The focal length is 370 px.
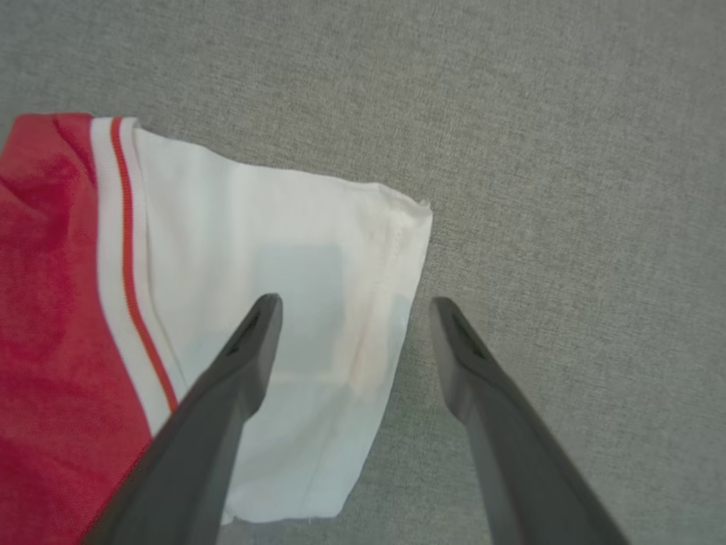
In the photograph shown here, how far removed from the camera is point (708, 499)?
0.581ft

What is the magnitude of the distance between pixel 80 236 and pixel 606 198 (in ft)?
0.703

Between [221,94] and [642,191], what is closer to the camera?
[221,94]

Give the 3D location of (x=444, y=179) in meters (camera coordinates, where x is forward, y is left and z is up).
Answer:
(0.155, -0.034, 0.038)

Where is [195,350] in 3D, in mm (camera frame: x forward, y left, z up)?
(136, 63, -30)

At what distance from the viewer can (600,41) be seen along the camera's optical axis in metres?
0.169

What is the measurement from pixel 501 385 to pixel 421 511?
110 millimetres

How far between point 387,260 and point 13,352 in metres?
0.146

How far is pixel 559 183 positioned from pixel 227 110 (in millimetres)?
142

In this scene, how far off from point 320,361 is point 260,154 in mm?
85

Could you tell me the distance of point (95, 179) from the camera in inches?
4.97

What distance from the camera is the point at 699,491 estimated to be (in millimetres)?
176

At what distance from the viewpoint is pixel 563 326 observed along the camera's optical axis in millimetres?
162

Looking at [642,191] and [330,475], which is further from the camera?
[642,191]

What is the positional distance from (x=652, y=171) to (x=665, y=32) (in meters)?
0.071

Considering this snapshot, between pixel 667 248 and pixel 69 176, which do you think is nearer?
pixel 69 176

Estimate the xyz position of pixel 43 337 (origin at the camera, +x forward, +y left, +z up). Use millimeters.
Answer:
(130, 120, -24)

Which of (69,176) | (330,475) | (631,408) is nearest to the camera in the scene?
(69,176)

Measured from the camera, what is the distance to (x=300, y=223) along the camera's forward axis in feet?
0.476

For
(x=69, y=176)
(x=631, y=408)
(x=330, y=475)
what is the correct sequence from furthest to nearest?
(x=631, y=408), (x=330, y=475), (x=69, y=176)

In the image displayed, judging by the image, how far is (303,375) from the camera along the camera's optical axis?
0.145 m

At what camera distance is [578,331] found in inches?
6.42

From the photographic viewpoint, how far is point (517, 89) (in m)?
0.161
